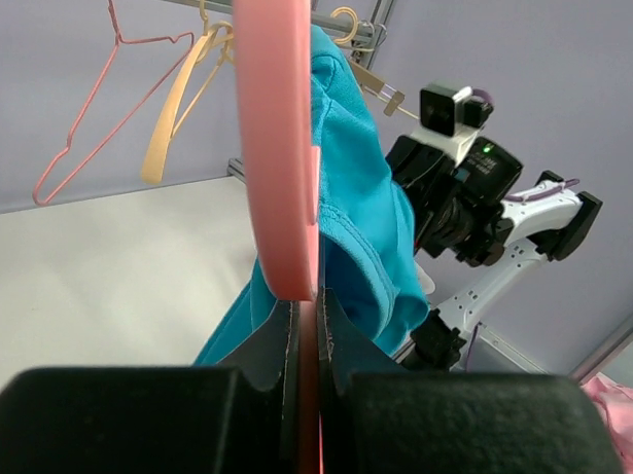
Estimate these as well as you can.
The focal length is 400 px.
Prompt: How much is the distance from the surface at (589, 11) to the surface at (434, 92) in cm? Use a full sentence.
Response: The real-world distance between the surface at (589, 11) and the surface at (434, 92) is approximately 57.0 cm.

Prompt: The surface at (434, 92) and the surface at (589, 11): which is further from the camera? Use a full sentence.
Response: When the surface at (434, 92) and the surface at (589, 11) are compared by camera distance, the farther is the surface at (589, 11).

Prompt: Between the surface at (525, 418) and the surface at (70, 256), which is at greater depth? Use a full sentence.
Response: Given the surface at (525, 418) and the surface at (70, 256), the farther one from the lens is the surface at (70, 256).

